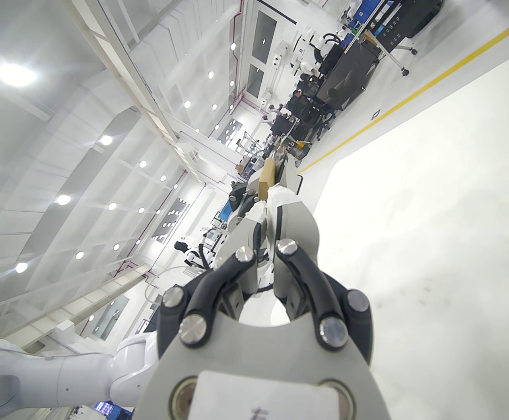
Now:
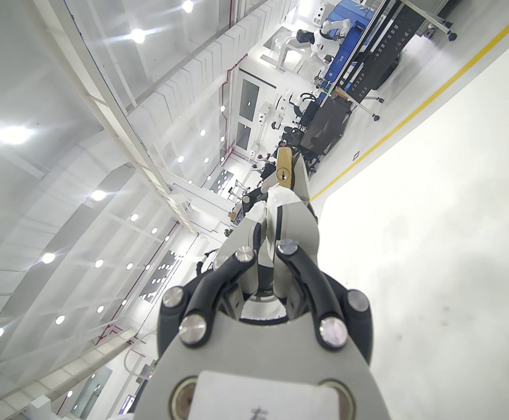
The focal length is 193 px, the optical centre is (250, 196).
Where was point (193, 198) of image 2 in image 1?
[201, 147]
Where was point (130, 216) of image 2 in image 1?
[138, 163]
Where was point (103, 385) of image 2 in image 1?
[122, 310]
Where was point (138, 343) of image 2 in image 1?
[152, 276]
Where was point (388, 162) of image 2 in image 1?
[404, 134]
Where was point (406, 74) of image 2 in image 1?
[447, 24]
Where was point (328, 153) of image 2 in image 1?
[346, 108]
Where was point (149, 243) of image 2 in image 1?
[159, 190]
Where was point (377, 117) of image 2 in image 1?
[406, 72]
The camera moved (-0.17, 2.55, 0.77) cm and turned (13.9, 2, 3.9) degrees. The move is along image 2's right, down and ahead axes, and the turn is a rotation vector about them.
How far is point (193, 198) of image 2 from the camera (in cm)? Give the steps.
In image 1: (201, 147)
Lens distortion: small
Corrected for the turn = (201, 147) rotated by (-13.9, -2, -3.9) degrees = (194, 198)
Disparity in x = 194 - 193 = 1 px, too small to triangulate
Estimated depth ≈ 503.0 cm
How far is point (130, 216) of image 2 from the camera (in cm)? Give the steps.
In image 1: (138, 163)
Lens distortion: small
Corrected for the turn = (138, 163) rotated by (-13.9, -2, -3.9) degrees = (129, 218)
Disparity in y = 218 - 216 = 2 px, too small to triangulate
Estimated depth ≈ 529.1 cm
